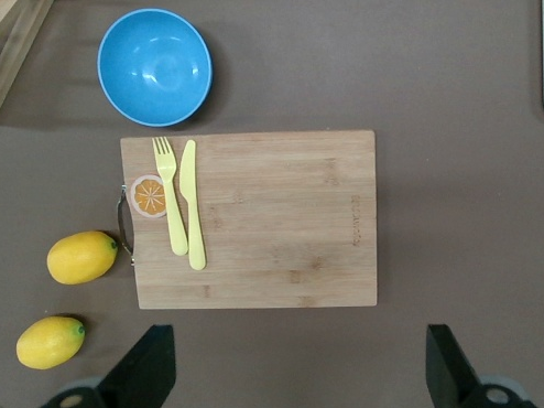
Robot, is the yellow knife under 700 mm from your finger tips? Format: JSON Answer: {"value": true}
